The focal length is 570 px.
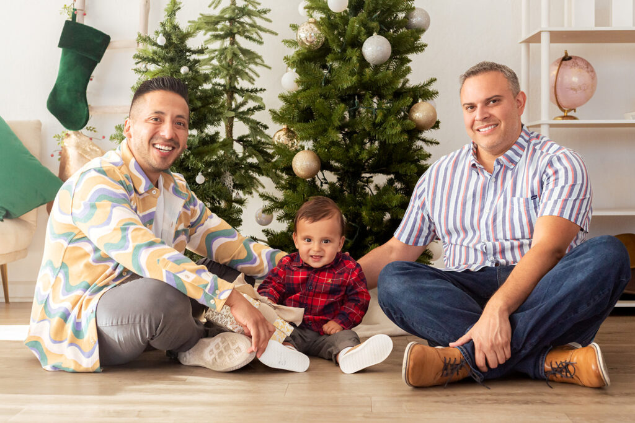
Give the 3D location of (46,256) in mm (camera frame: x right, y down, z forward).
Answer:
(-740, 123, 1544)

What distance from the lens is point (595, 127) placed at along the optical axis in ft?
9.36

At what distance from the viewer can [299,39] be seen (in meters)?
2.21

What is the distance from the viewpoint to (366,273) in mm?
1850

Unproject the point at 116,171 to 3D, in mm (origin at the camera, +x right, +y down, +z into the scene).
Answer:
(-545, -108, 1538)

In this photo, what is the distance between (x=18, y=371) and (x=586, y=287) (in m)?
1.46

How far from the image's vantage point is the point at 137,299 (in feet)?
4.68

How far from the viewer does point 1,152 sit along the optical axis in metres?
2.66

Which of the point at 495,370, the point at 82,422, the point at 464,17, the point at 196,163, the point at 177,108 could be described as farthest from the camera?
the point at 464,17

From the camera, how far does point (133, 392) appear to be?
4.25 feet

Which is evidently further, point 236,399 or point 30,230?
point 30,230

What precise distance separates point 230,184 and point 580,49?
1881 mm

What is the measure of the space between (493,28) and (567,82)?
0.53m

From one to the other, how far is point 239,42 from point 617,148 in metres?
2.00

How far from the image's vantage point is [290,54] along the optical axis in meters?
2.95

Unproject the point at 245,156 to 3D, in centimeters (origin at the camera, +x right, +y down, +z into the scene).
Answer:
(-32, -25, 252)

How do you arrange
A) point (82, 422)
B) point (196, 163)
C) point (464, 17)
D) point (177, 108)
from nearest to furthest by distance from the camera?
1. point (82, 422)
2. point (177, 108)
3. point (196, 163)
4. point (464, 17)

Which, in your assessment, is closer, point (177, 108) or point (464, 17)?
point (177, 108)

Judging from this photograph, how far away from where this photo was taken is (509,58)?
2.92 meters

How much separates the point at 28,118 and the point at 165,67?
117cm

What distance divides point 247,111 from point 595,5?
5.98 feet

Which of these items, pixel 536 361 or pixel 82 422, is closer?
pixel 82 422

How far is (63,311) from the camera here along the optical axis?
1.48 meters
